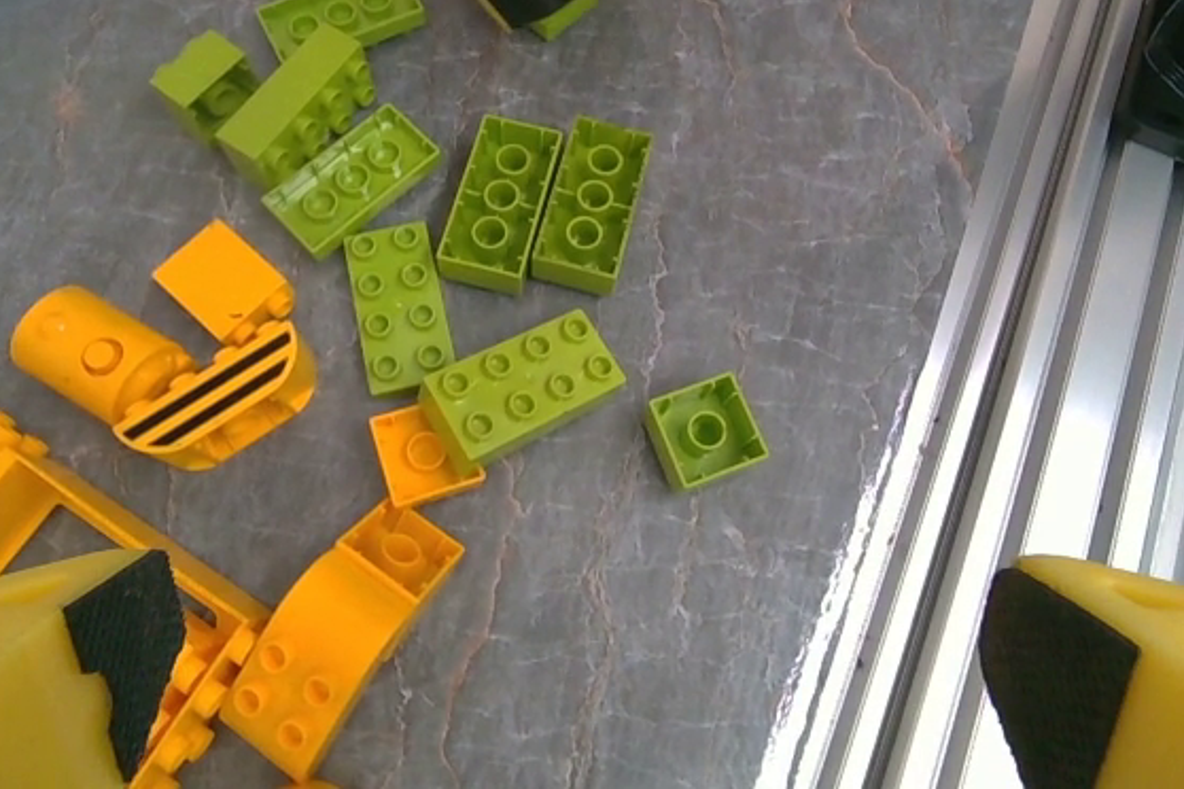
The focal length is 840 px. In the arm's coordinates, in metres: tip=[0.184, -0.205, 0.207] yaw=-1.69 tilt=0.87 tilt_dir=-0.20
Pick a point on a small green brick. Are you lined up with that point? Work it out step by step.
Small green brick: pixel (705, 431)
Going straight down, the gripper lands at: (537, 630)
Error right in the image ≈ 0.058 m
Error up in the image ≈ 0.064 m
Image right, in the arm's axes = (cos(yaw), sin(yaw)) = (cos(-1.69), sin(-1.69)) = (-0.119, -0.993)
Image up, in the arm's axes = (-sin(yaw), cos(yaw)) = (0.993, -0.119)
Move = error right * image right + error up * image up = 0.058 * (-0.119, -0.993) + 0.064 * (0.993, -0.119) = (0.057, -0.065) m
Goal = tip + move = (0.184, -0.205) + (0.057, -0.065) = (0.241, -0.270) m
Distance to move = sqrt(0.057^2 + (-0.065)^2) = 0.086 m
Lined up (within 0.02 m)? 0.086 >= 0.02, so no
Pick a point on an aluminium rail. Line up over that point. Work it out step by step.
Aluminium rail: pixel (1091, 302)
Going straight down, the gripper lands at: (537, 630)
Error right in the image ≈ 0.221 m
Error up in the image ≈ 0.120 m
Image right, in the arm's axes = (cos(yaw), sin(yaw)) = (cos(-1.69), sin(-1.69)) = (-0.119, -0.993)
Image up, in the arm's axes = (-sin(yaw), cos(yaw)) = (0.993, -0.119)
Move = error right * image right + error up * image up = 0.221 * (-0.119, -0.993) + 0.120 * (0.993, -0.119) = (0.093, -0.234) m
Goal = tip + move = (0.184, -0.205) + (0.093, -0.234) = (0.277, -0.439) m
Distance to move = sqrt(0.093^2 + (-0.234)^2) = 0.252 m
Lined up before the move (within 0.02 m)? 0.252 >= 0.02, so no
